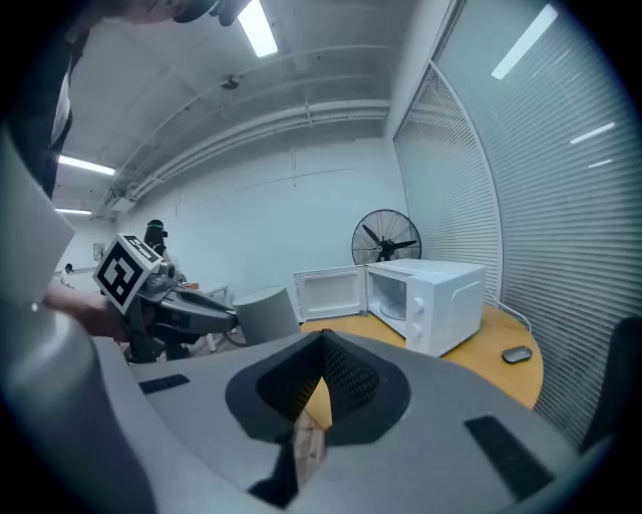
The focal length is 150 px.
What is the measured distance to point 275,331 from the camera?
183 millimetres

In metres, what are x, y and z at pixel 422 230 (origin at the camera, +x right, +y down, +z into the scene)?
(0.974, -0.255, 1.310)

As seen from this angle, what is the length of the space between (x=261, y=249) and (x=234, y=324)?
1.98 m

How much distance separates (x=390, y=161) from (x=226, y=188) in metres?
2.48

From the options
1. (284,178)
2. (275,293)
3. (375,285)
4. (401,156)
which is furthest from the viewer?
(284,178)

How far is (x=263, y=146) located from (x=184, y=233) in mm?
2106

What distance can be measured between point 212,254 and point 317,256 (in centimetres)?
173.5

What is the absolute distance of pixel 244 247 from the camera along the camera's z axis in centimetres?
205.8

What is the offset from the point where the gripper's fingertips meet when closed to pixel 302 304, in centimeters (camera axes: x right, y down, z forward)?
(-9.3, 18.7, 62.9)

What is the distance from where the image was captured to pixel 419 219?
4.395 ft

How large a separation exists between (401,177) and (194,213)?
10.774 feet

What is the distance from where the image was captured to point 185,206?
2.23 meters

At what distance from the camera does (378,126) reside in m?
1.77

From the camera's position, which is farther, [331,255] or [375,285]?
[331,255]

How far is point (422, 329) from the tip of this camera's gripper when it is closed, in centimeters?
39.1

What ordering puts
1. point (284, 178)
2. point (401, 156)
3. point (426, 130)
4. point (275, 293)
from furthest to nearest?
point (284, 178)
point (401, 156)
point (426, 130)
point (275, 293)

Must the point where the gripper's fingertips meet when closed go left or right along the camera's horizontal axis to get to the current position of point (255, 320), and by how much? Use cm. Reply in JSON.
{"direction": "left", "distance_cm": 7.9}

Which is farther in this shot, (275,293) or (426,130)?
(426,130)

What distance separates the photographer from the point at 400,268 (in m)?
0.53

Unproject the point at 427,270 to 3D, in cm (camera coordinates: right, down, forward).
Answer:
(34.3, 4.5, 43.7)

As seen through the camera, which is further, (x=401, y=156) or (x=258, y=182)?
(x=258, y=182)

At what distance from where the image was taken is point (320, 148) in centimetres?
190.0

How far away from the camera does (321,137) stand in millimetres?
1897

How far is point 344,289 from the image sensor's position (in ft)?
2.44

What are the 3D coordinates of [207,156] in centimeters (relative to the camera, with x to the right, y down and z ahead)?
(-180.6, -157.8, 178.2)

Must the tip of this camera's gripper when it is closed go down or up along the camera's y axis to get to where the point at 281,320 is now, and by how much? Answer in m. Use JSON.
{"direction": "down", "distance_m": 0.032}

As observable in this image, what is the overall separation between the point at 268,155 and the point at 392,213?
199.5cm
